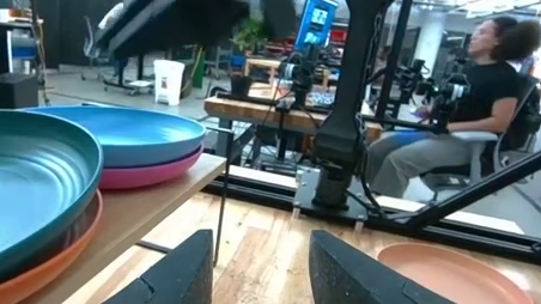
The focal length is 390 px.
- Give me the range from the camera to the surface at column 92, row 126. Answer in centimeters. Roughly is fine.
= 41
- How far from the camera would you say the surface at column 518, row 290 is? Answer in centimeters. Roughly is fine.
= 51
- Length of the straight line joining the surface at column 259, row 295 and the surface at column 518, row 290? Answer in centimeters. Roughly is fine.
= 34
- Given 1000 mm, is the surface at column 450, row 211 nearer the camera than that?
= Yes.
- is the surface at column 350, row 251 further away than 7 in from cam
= No.
